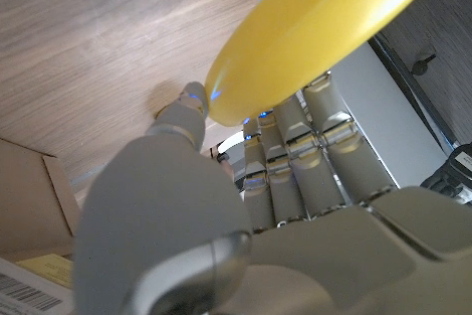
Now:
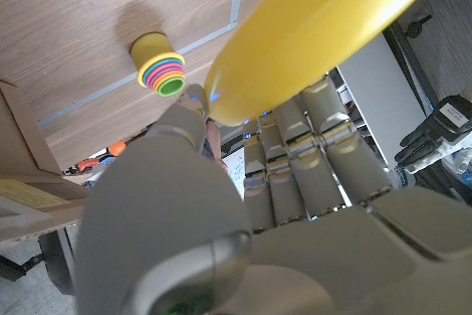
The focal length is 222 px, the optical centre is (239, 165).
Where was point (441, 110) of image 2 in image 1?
[457, 158]
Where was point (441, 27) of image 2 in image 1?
[447, 65]
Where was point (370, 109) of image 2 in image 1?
[380, 142]
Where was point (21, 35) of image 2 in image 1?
[67, 119]
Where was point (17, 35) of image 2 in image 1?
[64, 120]
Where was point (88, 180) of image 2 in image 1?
hidden
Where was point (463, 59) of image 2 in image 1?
out of view
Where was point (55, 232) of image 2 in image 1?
hidden
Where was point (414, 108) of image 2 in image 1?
[428, 143]
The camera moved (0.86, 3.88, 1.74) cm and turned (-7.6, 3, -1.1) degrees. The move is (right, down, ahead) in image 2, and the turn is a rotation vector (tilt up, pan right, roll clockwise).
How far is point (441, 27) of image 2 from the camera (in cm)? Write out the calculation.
In image 1: (447, 65)
Lens distortion: small, but non-square pixels can throw off triangulation
Depth ≈ 133.5 cm
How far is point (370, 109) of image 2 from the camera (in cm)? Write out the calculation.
In image 1: (380, 142)
Lens distortion: small
Corrected for the turn = (380, 142) rotated by (7.6, -3, 1.1) degrees = (368, 115)
Shift in y = 115 - 109 = 6 px, too small to triangulate
Depth ≈ 159.0 cm
